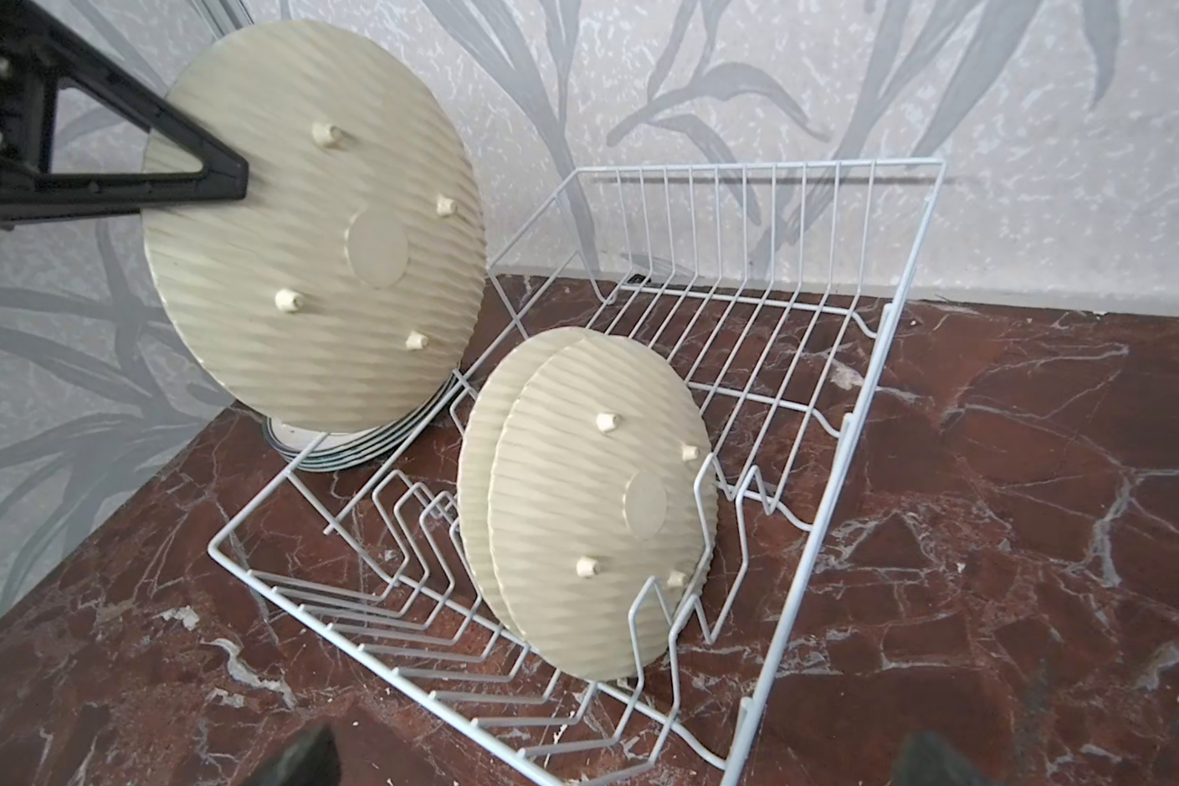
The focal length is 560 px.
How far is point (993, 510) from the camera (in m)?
0.355
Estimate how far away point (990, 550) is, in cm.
34.0
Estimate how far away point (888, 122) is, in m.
0.454
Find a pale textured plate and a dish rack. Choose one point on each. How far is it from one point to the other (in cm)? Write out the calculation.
Pale textured plate: pixel (336, 231), depth ~ 26.0 cm
Dish rack: pixel (749, 266), depth ~ 59.4 cm
Offset in the image plane ~ 28.2 cm
Depth offset = 59.4 - 26.0 = 33.4 cm
Straight-line distance = sqrt(offset in the image plane**2 + depth offset**2) = sqrt(28.2**2 + 33.4**2) = 43.7 cm
